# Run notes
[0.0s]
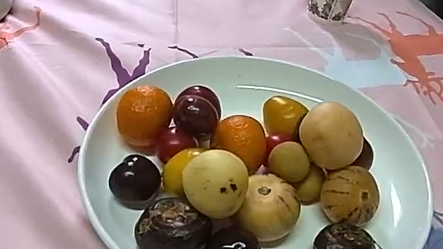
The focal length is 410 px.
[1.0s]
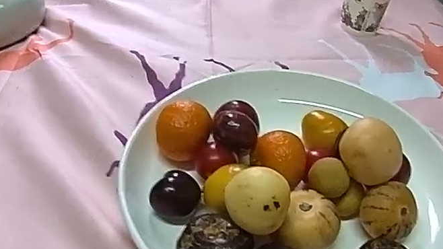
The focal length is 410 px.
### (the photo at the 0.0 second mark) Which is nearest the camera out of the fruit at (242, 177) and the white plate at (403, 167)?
The fruit

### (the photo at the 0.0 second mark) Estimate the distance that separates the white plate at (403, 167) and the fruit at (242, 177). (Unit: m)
About 0.150 metres

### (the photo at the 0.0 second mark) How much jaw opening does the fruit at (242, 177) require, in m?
About 0.037 metres

